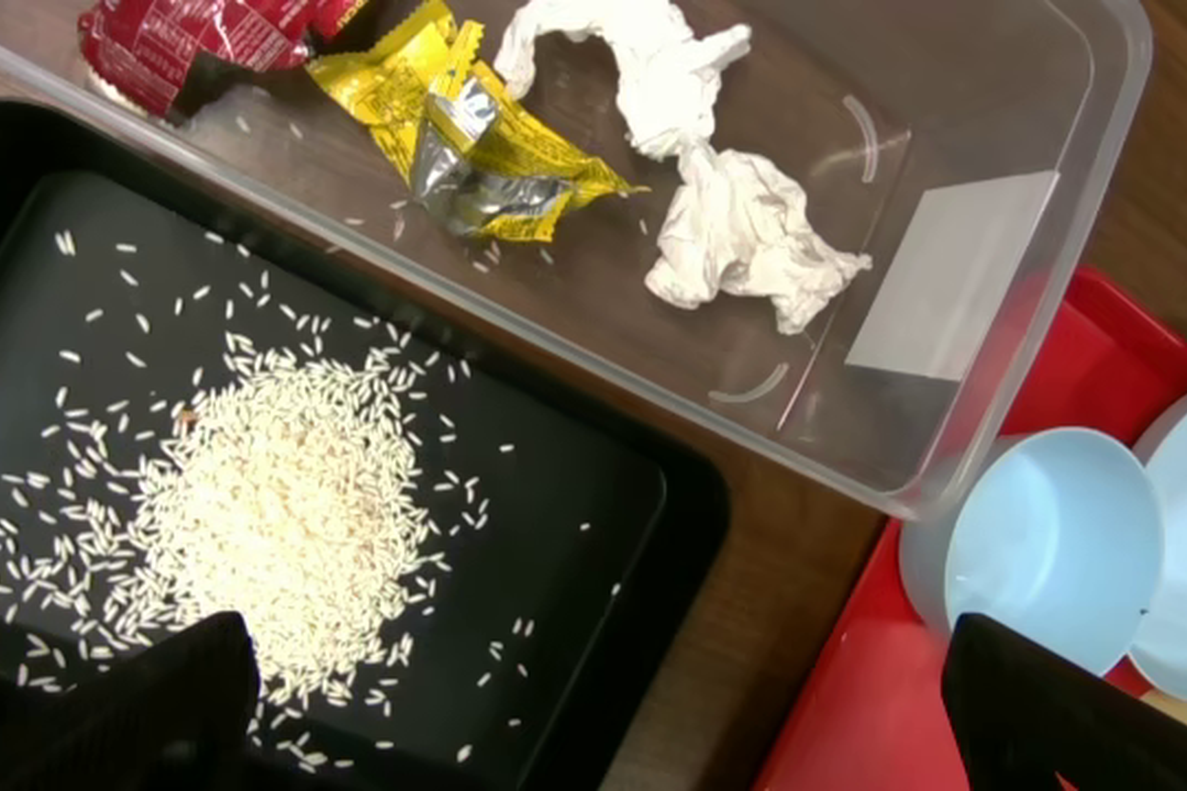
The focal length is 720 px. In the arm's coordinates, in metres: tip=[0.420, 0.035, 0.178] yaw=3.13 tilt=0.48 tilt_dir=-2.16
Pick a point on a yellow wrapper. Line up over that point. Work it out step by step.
Yellow wrapper: at (420, 62)
Spot straight below the gripper: (467, 458)
Gap right in the image: about -0.018 m
Gap up in the image: about 0.140 m
Image right, in the arm's axes = (cos(yaw), sin(yaw)) = (cos(3.13), sin(3.13)) = (-1.000, 0.012)
Image up, in the arm's axes = (-sin(yaw), cos(yaw)) = (-0.012, -1.000)
Move = gap right * image right + gap up * image up = -0.018 * (-1.000, 0.012) + 0.140 * (-0.012, -1.000) = (0.016, -0.140) m
Target = tip + move = (0.420, 0.035) + (0.016, -0.140) = (0.436, -0.105) m
Distance to move = sqrt(0.016^2 + (-0.140)^2) = 0.141 m
Already lined up (within 0.02 m)? 0.141 >= 0.02, so no
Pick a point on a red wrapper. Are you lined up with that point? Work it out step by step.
Red wrapper: at (148, 36)
Spot straight below the gripper: (467, 458)
Gap right in the image: about -0.098 m
Gap up in the image: about 0.134 m
Image right, in the arm's axes = (cos(yaw), sin(yaw)) = (cos(3.13), sin(3.13)) = (-1.000, 0.012)
Image up, in the arm's axes = (-sin(yaw), cos(yaw)) = (-0.012, -1.000)
Move = gap right * image right + gap up * image up = -0.098 * (-1.000, 0.012) + 0.134 * (-0.012, -1.000) = (0.096, -0.135) m
Target = tip + move = (0.420, 0.035) + (0.096, -0.135) = (0.516, -0.100) m
Distance to move = sqrt(0.096^2 + (-0.135)^2) = 0.166 m
Lined up (within 0.02 m)? 0.166 >= 0.02, so no
